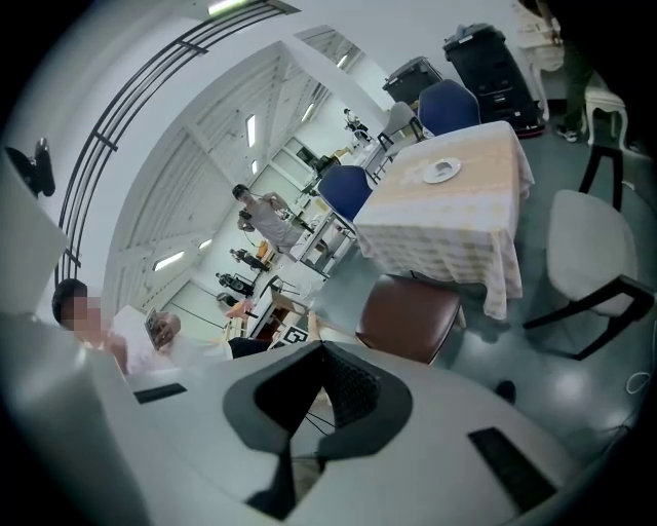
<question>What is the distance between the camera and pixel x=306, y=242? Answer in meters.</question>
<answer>The camera is 1.701 meters from pixel x=306, y=242.</answer>
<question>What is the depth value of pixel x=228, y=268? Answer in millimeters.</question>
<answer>5128 millimeters.</answer>
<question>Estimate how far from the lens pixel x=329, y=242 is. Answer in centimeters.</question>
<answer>About 202.4 centimeters from the camera.</answer>
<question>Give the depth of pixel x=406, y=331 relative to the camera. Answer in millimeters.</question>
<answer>That's 511 millimeters.</answer>
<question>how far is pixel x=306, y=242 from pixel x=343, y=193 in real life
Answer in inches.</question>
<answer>I'd say 29.1 inches.</answer>
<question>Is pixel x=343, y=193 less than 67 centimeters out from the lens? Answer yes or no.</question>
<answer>no</answer>
